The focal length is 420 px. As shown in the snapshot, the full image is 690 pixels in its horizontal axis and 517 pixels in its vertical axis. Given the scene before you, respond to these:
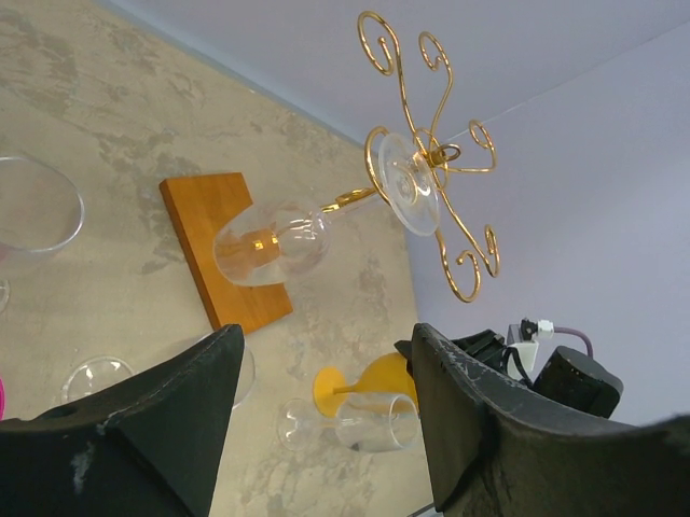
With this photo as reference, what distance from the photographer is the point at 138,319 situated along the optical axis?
0.454m

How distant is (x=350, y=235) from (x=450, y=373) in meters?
0.698

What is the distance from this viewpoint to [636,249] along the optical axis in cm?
70.3

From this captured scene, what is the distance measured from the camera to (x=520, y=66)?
2.500 ft

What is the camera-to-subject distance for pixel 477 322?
0.863m

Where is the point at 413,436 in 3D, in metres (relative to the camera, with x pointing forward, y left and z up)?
(0.476, -0.072, -0.199)

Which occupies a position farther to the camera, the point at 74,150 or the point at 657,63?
the point at 657,63

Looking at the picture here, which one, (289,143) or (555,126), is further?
(555,126)

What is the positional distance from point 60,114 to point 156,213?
0.141 meters

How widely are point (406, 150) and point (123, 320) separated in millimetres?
350

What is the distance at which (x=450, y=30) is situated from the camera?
669 mm

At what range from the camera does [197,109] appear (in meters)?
0.594

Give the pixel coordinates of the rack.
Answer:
(431, 151)

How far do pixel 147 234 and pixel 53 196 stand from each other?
98 mm

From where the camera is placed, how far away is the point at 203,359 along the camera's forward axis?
0.348 feet

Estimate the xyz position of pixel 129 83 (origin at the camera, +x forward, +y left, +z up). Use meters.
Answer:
(0.522, 0.278, 0.225)

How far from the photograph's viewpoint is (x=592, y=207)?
2.476ft

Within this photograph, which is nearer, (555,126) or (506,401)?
(506,401)
